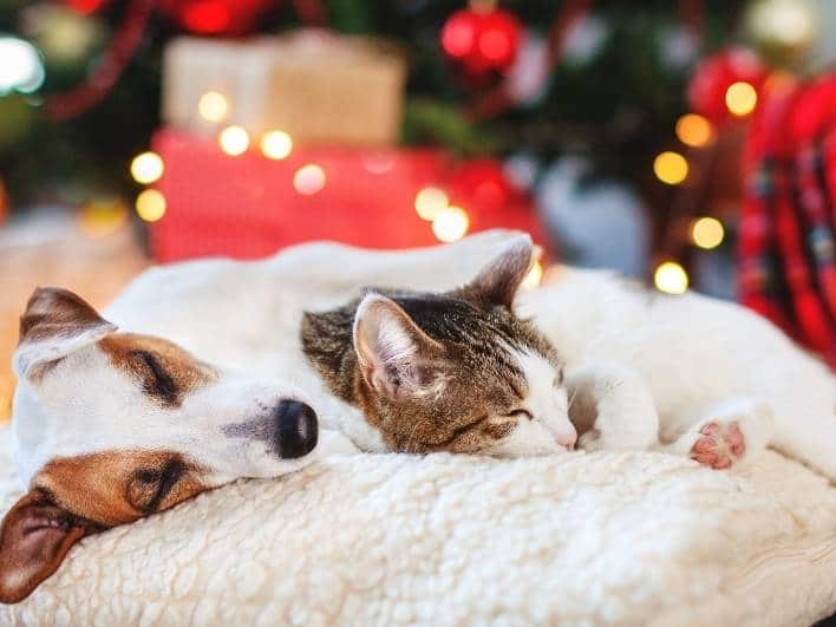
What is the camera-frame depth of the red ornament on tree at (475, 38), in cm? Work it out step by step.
Edge pixels: (439, 42), (520, 42)
True size across the view ≈ 17.3 cm
Apparent size = 520 − 439 = 81 px
Focal length ≈ 1080 px
Depth = focal length × true size / apparent size = 1080 × 17.3 / 81 = 230.7 cm
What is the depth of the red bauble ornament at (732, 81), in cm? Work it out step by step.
Edge pixels: (688, 85), (764, 85)
True size across the view ≈ 16.9 cm
Apparent size = 764 − 688 = 76 px
Depth = focal length × true size / apparent size = 1080 × 16.9 / 76 = 240.2 cm
